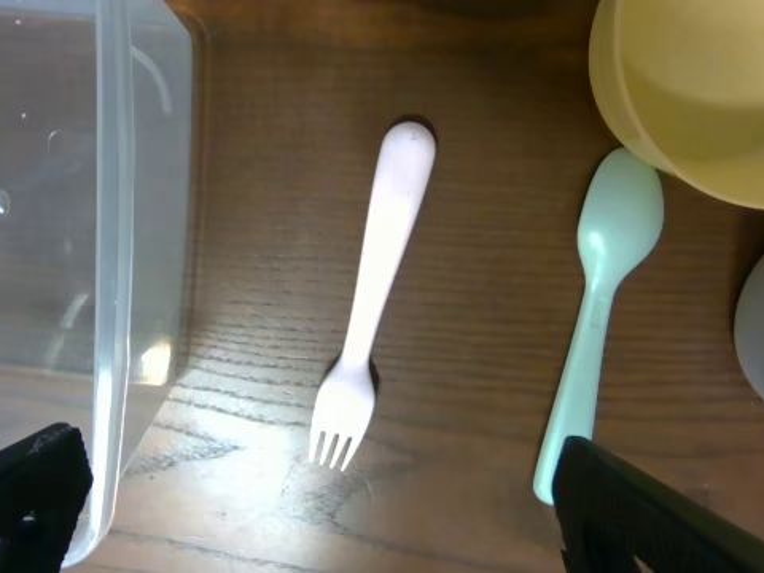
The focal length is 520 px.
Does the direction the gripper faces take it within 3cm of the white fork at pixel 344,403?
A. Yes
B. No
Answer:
B.
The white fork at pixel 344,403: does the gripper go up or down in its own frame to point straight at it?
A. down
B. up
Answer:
A.
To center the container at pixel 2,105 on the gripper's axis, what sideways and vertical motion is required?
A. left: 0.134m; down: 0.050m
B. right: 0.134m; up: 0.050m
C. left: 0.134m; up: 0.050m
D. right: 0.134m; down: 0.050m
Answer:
C.
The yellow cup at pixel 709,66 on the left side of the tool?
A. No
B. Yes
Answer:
A.
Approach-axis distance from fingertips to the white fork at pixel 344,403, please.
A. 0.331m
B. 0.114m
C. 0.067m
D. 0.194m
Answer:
B.
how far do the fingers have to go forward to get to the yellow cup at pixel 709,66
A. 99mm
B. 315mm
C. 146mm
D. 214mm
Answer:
C.
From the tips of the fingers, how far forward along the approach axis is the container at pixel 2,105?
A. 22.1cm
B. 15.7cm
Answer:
B.
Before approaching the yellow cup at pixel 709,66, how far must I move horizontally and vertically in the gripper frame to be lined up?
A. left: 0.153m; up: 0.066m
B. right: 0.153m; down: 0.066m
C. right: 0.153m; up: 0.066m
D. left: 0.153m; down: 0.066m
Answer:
C.
